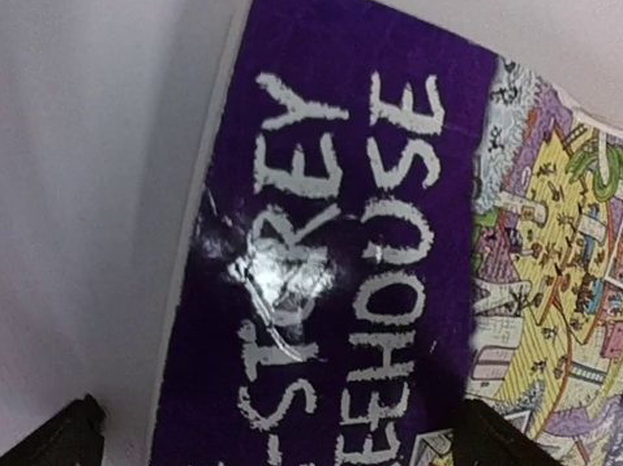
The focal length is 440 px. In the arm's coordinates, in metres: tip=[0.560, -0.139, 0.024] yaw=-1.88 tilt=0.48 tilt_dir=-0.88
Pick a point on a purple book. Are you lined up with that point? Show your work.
Purple book: pixel (417, 234)
Going straight down, the gripper lands at: (279, 430)
Error right in the image ≈ 0.025 m
Error up in the image ≈ 0.047 m
Image right, in the arm's axes = (cos(yaw), sin(yaw)) = (cos(-1.88), sin(-1.88)) = (-0.304, -0.953)
Image up, in the arm's axes = (-sin(yaw), cos(yaw)) = (0.953, -0.304)
Move = error right × image right + error up × image up = 0.025 × (-0.304, -0.953) + 0.047 × (0.953, -0.304) = (0.037, -0.038) m
Goal = tip + move = (0.560, -0.139) + (0.037, -0.038) = (0.597, -0.177) m
Length of the move = √(0.037² + (-0.038)²) = 0.053 m
Lined up (within 0.02 m)? 0.053 ≥ 0.02, so no
